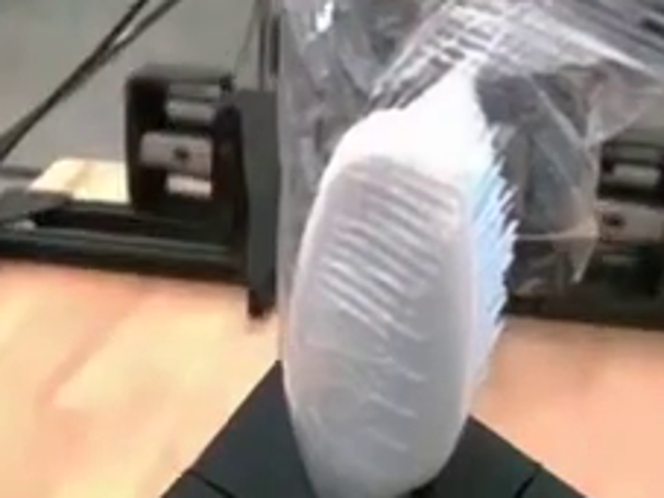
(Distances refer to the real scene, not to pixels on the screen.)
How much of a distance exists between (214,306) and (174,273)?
53mm

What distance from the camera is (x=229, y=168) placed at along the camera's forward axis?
31.7cm

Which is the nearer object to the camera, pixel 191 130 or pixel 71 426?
pixel 191 130

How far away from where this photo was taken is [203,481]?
74mm

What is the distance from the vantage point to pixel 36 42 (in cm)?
381.7

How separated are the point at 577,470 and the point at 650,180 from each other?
27.1 centimetres

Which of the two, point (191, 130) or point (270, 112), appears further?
point (191, 130)

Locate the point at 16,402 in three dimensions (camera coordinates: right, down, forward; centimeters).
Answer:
(-19.4, 9.4, 56.7)

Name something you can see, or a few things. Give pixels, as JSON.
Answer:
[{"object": "clear bag", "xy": [557, 10]}]

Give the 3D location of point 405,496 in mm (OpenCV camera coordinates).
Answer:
(6, 20, 78)

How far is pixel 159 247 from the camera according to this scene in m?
0.70

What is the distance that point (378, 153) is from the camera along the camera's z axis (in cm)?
7.4

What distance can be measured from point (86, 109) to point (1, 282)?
2.62 meters

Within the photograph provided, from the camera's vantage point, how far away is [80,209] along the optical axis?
2.455ft

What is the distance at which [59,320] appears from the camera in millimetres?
642

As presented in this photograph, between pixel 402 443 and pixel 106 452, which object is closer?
pixel 402 443

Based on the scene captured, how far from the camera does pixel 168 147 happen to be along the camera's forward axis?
32.6cm
